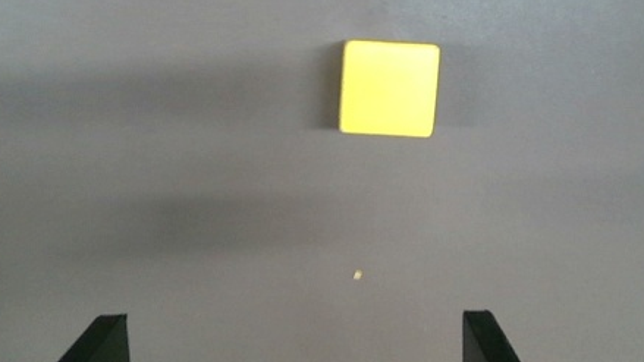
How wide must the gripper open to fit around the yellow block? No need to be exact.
~5 centimeters
